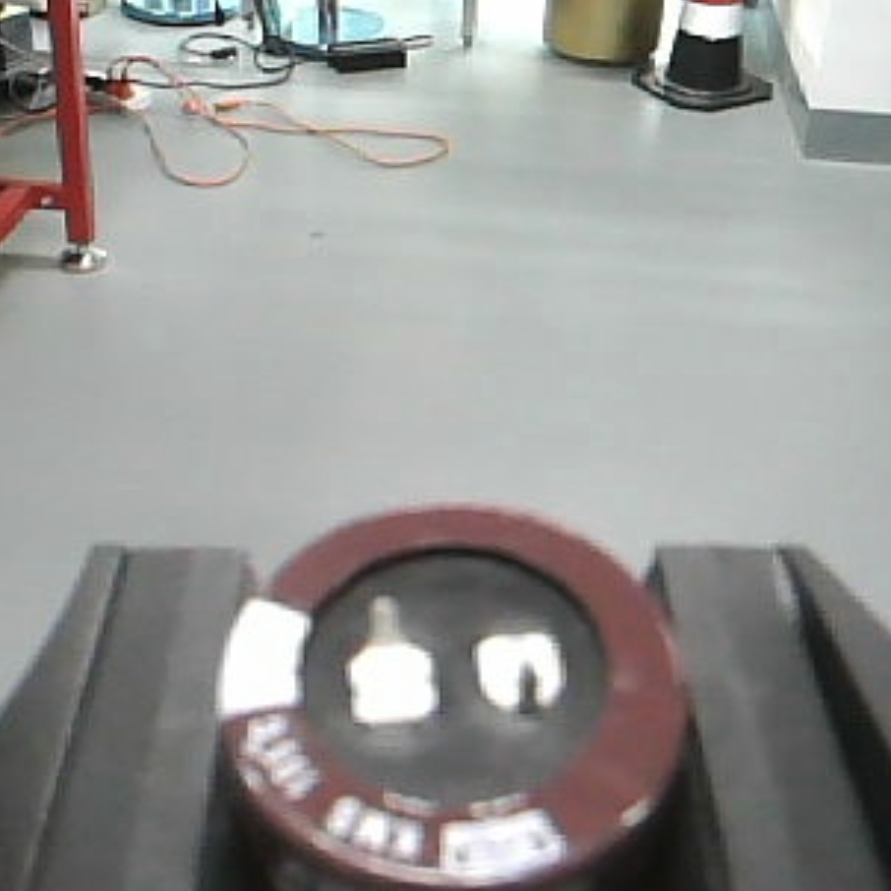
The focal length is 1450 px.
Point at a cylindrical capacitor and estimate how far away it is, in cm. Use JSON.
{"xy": [449, 703], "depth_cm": 9.1}
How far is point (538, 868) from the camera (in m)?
0.08
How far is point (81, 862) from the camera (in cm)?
8.2
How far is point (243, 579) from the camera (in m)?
0.11
